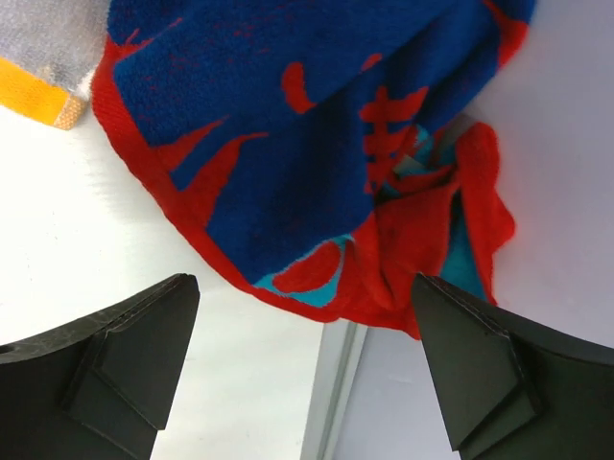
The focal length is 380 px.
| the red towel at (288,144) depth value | 16.7 cm. |
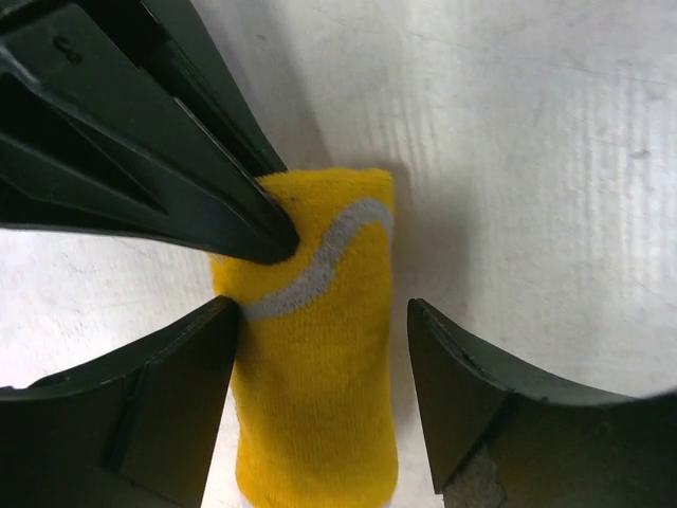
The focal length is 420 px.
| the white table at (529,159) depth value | 13.8 cm. |
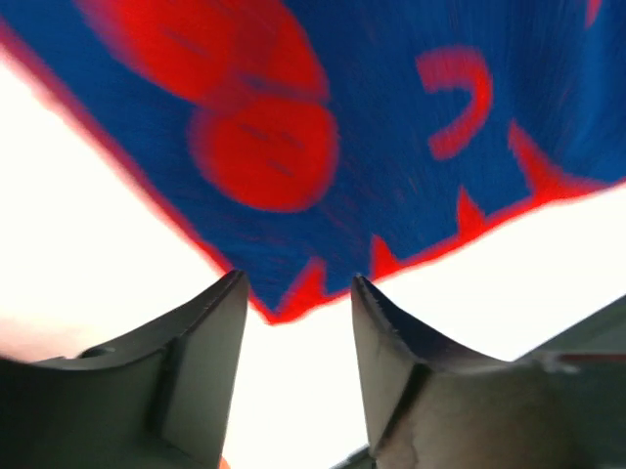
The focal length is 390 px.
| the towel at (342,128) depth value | 17.2 cm. |
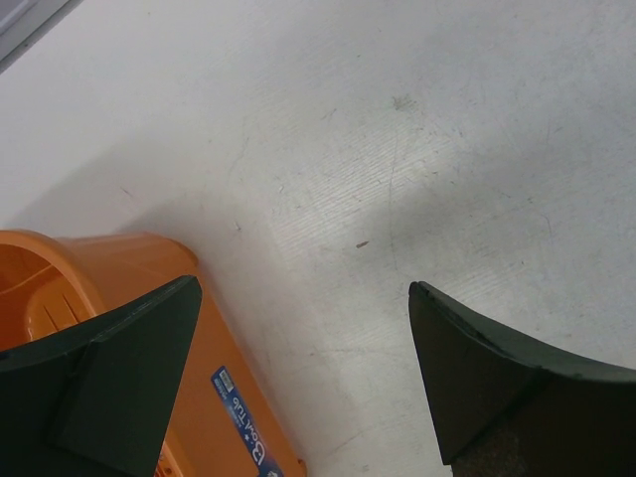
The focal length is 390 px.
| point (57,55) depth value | 41.3 cm. |
